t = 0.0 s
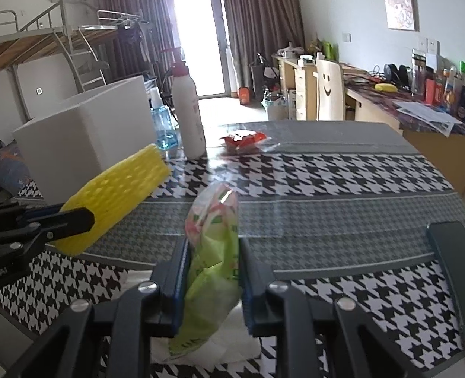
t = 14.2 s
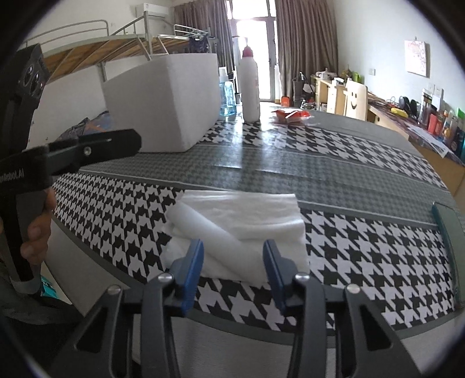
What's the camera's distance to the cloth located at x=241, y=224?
Roughly 5.7 in
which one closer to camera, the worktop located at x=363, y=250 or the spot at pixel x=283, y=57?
The worktop located at x=363, y=250
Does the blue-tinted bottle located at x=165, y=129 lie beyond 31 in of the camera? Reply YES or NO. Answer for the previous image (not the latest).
NO
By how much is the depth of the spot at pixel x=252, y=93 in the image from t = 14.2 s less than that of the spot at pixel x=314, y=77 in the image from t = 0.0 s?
47.7 in
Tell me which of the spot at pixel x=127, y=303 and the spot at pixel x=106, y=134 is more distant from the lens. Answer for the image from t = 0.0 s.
The spot at pixel x=106, y=134
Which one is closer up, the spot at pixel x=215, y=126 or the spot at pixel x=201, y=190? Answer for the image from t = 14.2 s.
The spot at pixel x=201, y=190
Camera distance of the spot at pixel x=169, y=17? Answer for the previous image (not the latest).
Roughly 111.4 in
